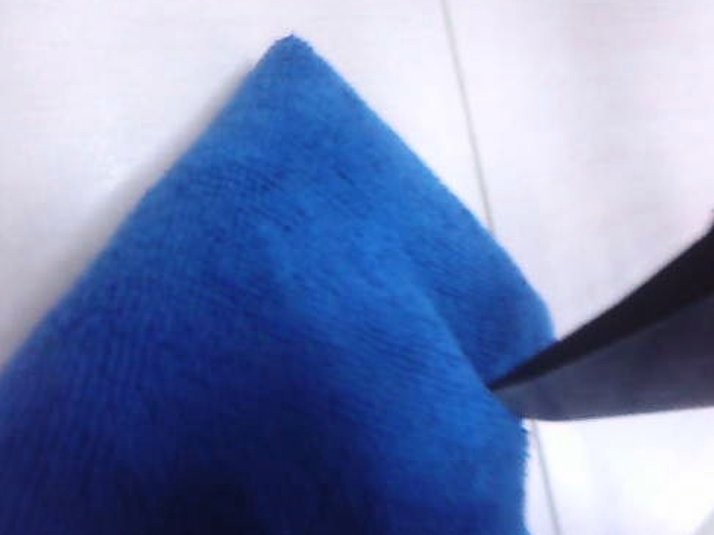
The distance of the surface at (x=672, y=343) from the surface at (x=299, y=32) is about 4.8 inches.
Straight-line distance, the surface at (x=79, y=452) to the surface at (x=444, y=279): 3.6 inches.
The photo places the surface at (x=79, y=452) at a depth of 4.0 inches.
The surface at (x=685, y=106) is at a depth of 13.9 inches.
